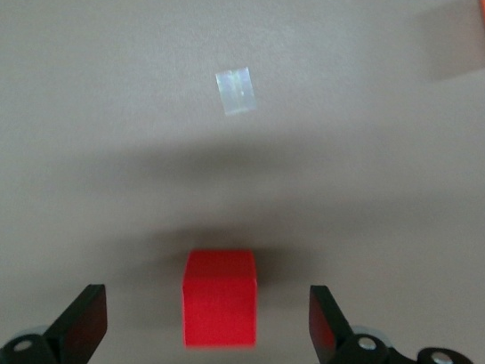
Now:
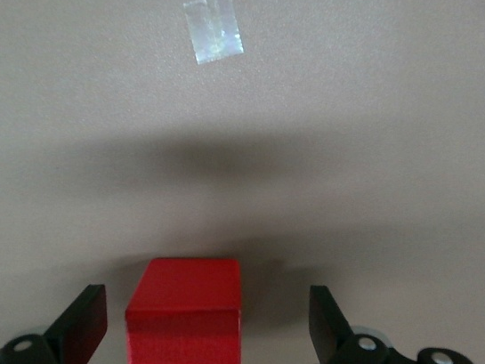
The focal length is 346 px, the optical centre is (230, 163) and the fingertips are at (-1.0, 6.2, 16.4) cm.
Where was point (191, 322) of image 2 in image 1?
[223, 293]
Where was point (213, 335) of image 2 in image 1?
[238, 303]
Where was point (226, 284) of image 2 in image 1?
[245, 268]
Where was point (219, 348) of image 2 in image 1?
[242, 311]
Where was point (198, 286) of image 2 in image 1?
[227, 270]
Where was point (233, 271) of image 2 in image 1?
[250, 259]
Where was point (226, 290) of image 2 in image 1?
[246, 270]
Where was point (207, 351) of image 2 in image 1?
[234, 313]
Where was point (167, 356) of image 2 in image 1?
[208, 319]
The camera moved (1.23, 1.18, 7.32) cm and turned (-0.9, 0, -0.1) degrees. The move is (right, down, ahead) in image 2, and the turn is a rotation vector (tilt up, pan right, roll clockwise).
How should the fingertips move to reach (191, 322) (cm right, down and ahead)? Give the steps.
Match in image 1: (223, 293)
Lens distortion: small
Corrected for the turn = (223, 293) rotated by (0.9, 0, 0.1) degrees = (223, 287)
Disparity in y = 287 - 322 = -35 px
Pixels from centre = 287 - 163 = 124 px
Depth = (focal length * move down - pixels from centre * move ahead) / disparity = (346 * 1.18 - 124 * 7.32) / (-35) = (408.28 - 907.68) / (-35) = -499.4 / (-35) = 14.3 cm
Right of the camera = (x - centre x) * depth / focal length = (191 - 230) * 14.3 / 346 = -1.6 cm
Down from the camera = (y - centre y) * depth / focal length = (322 - 163) * 14.3 / 346 = 6.6 cm
Offset = (right, down, depth) - fingertips = (-1.6, 6.6, 14.3) - (-1.0, 6.2, 16.4) = (-0.6, 0.4, -2.1) cm
Would the fingertips close on that exact spot? yes
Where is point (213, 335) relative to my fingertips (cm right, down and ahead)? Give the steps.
Match in image 1: (238, 303)
Lens distortion: small
Corrected for the turn = (238, 303) rotated by (0.9, 0, 0.1) degrees = (238, 297)
Disparity in y = 297 - 335 = -38 px
Pixels from centre = 297 - 163 = 134 px
Depth = (focal length * move down - pixels from centre * move ahead) / disparity = (346 * 1.18 - 134 * 7.32) / (-38) = (408.28 - 980.88) / (-38) = -572.6 / (-38) = 15.1 cm
Right of the camera = (x - centre x) * depth / focal length = (213 - 230) * 15.1 / 346 = -0.7 cm
Down from the camera = (y - centre y) * depth / focal length = (335 - 163) * 15.1 / 346 = 7.5 cm
Offset = (right, down, depth) - fingertips = (-0.7, 7.5, 15.1) - (-1.0, 6.2, 16.4) = (0.3, 1.3, -1.3) cm
Would the fingertips close on that exact spot? maybe
